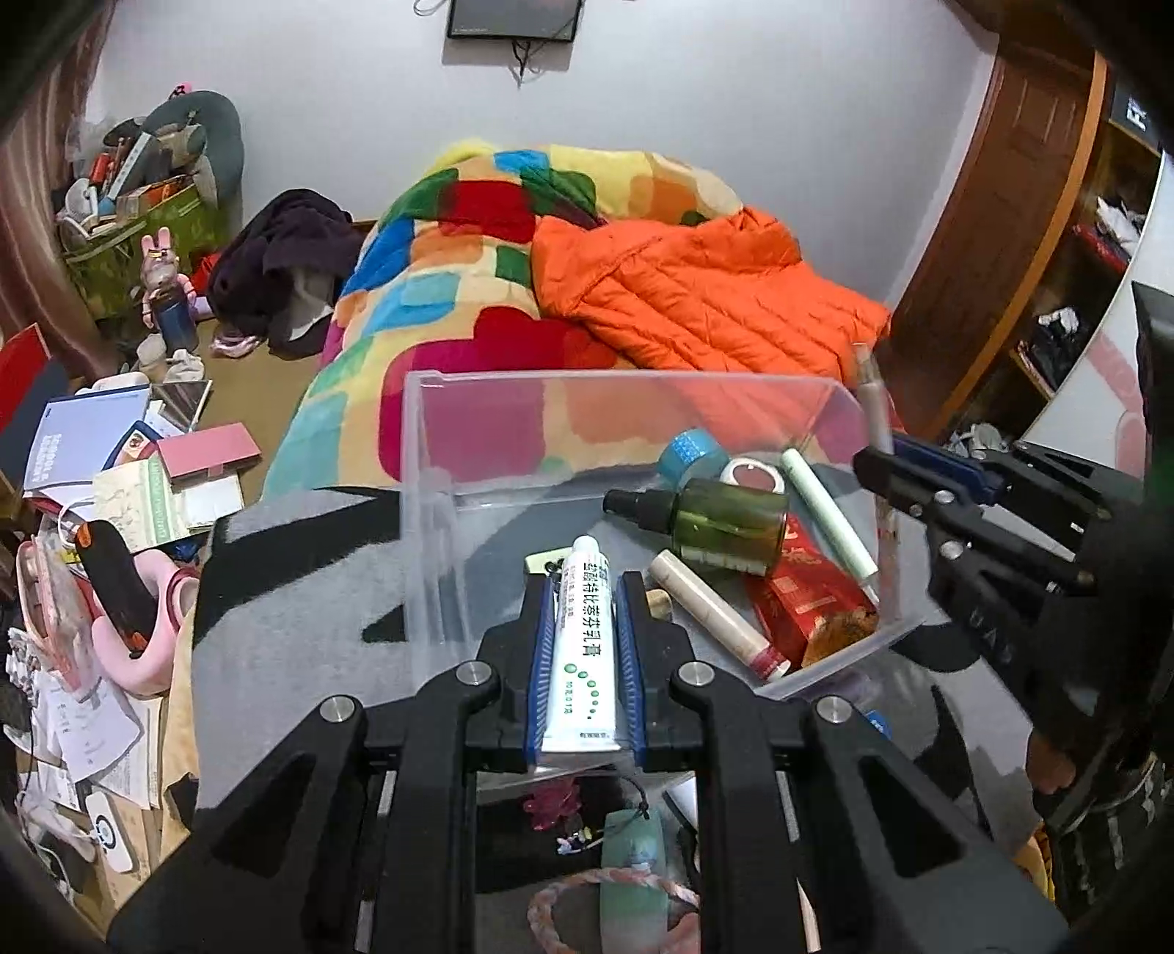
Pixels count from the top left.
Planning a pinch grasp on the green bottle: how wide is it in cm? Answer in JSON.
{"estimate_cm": 3.9}

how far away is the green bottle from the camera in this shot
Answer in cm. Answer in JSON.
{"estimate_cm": 20.2}

